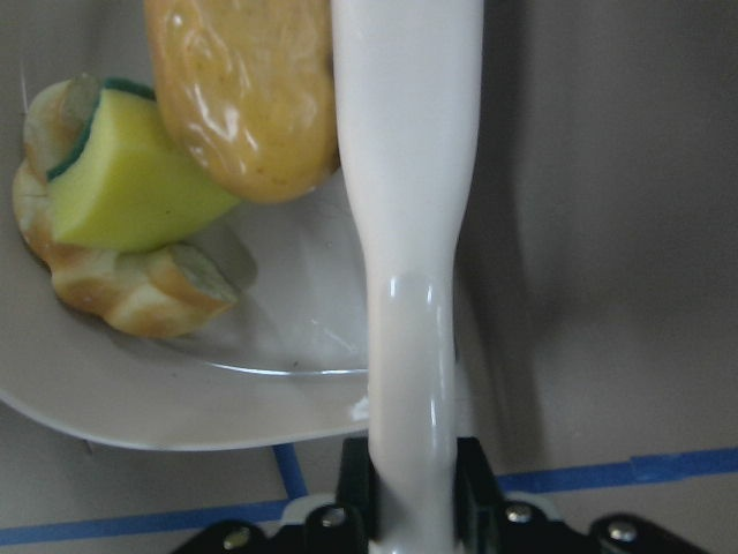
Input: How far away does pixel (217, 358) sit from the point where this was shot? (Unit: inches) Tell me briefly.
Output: About 8.2 in from the camera.
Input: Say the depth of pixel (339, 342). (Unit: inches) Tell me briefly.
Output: About 8.0 in from the camera.
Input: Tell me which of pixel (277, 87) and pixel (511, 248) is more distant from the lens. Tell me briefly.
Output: Pixel (511, 248) is further.
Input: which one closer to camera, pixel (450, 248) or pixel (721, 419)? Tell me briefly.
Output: Going with pixel (450, 248).
